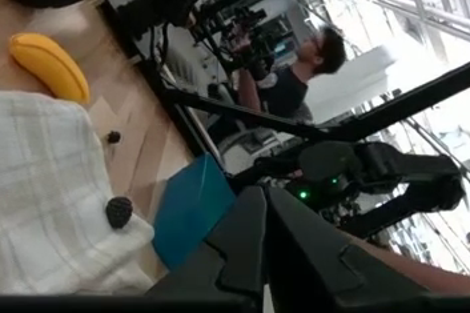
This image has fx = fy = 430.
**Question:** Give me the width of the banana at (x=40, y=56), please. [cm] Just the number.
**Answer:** 3.5

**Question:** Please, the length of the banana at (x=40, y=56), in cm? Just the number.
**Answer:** 8.7

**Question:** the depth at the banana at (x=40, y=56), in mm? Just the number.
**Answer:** 400

